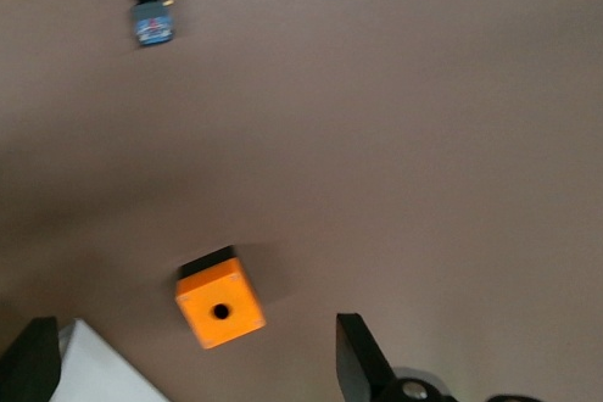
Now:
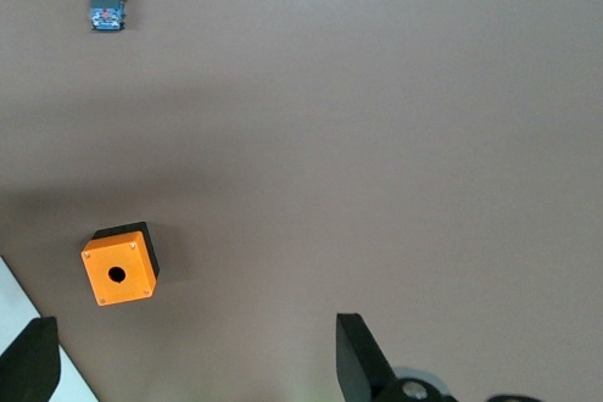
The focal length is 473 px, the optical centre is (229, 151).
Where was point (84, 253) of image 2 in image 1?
[180, 297]
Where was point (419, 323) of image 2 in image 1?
[539, 287]
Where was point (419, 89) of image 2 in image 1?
[509, 38]
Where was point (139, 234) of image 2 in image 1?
[234, 261]
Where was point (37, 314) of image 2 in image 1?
[131, 370]
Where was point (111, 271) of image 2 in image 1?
[215, 309]
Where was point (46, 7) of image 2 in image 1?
[80, 31]
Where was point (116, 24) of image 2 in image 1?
[166, 35]
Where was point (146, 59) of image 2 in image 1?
[204, 66]
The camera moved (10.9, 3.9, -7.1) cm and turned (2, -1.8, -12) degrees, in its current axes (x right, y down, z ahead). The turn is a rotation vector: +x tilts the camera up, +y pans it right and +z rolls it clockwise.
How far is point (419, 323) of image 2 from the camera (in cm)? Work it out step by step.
Match in image 1: (539, 287)
Lens distortion: small
Corrected for the turn = (539, 287) rotated by (-2, 1.8, 12) degrees = (527, 373)
Disparity in x = 527 - 419 = 108 px
Pixels from centre = 527 - 229 = 298 px
Depth = (focal length × move right - pixels from centre × move ahead) / disparity = (473 × 10.9 - 298 × (-7.1)) / 108 = (5155.7 - (-2115.8)) / 108 = 7271.5 / 108 = 67.3 cm
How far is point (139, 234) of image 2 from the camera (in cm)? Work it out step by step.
Match in image 1: (234, 261)
Lens distortion: small
Corrected for the turn = (234, 261) rotated by (-2, 1.8, 12) degrees = (224, 279)
Disparity in x = 224 - 139 = 85 px
Pixels from centre = 224 - 229 = -5 px
Depth = (focal length × move right - pixels from centre × move ahead) / disparity = (473 × 10.9 - (-5) × (-7.1)) / 85 = (5155.7 - 35.5) / 85 = 5120.2 / 85 = 60.2 cm
